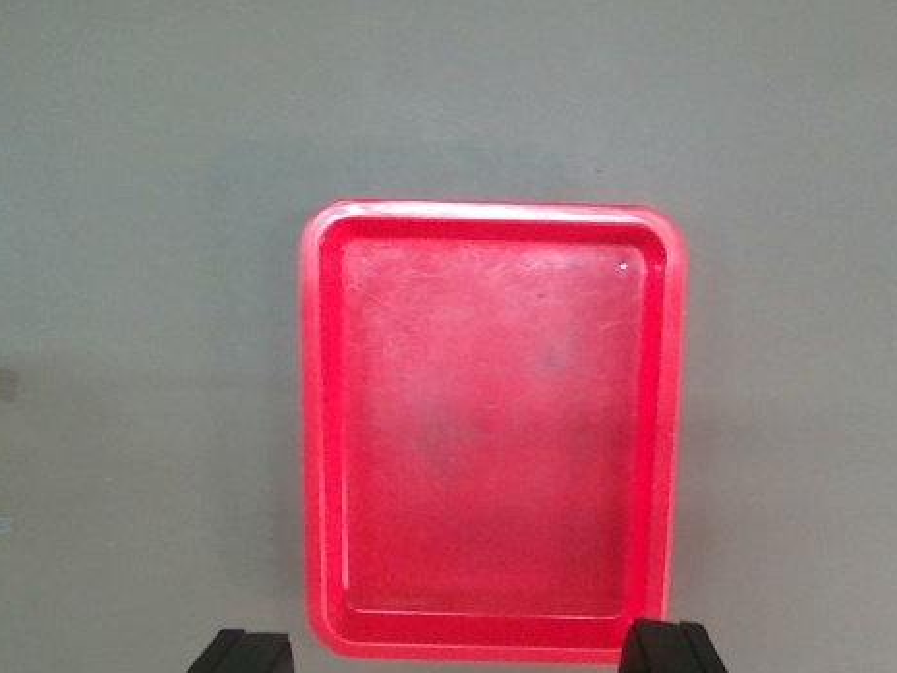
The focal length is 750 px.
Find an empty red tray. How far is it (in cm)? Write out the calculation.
Position in the image: (490, 215)
Edge pixels: (484, 660), (495, 203)
Apparent span = √((495 − 484)² + (660 − 203)²) = 457 px
True span ≈ 33.0 cm
Distance from the camera = focal length × true span ÷ apparent span = 750 × 33.0 ÷ 457 = 54.2 cm
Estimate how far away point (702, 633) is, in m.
0.192
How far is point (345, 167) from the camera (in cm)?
53.0
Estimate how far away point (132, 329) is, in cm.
55.0
